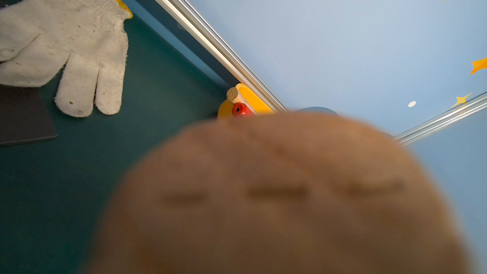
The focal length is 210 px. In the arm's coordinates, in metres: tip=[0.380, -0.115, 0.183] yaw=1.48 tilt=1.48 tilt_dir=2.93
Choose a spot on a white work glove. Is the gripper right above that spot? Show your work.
White work glove: pixel (64, 25)
Where the gripper would land: below the image
Offset right in the image ≈ -0.171 m
Offset up in the image ≈ 0.198 m
Image right, in the arm's axes = (cos(yaw), sin(yaw)) = (cos(1.48), sin(1.48)) = (0.091, 0.996)
Image up, in the arm's axes = (-sin(yaw), cos(yaw)) = (-0.996, 0.091)
Move = offset right × image right + offset up × image up = -0.171 × (0.091, 0.996) + 0.198 × (-0.996, 0.091) = (-0.213, -0.152) m
Goal = tip + move = (0.380, -0.115) + (-0.213, -0.152) = (0.167, -0.267) m
Distance to move = √((-0.213)² + (-0.152)²) = 0.262 m
Lined up (within 0.02 m)? 0.262 ≥ 0.02, so no
